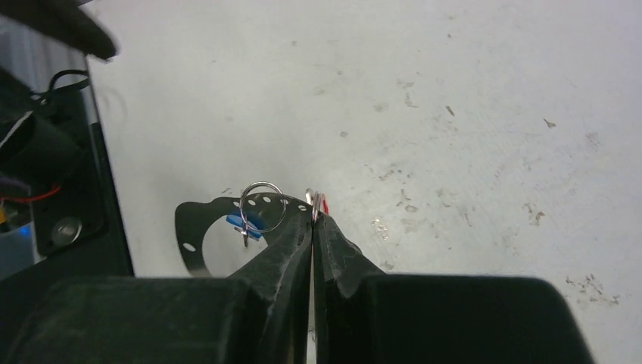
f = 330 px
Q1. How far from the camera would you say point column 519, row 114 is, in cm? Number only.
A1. 32.0

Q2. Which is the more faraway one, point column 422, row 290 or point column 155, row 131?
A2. point column 155, row 131

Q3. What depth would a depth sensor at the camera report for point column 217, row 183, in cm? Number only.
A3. 33.2

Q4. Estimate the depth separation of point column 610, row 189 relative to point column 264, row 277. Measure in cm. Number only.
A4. 20.5

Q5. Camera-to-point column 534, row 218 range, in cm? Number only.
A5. 28.2

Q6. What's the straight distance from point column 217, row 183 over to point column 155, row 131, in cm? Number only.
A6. 10.4

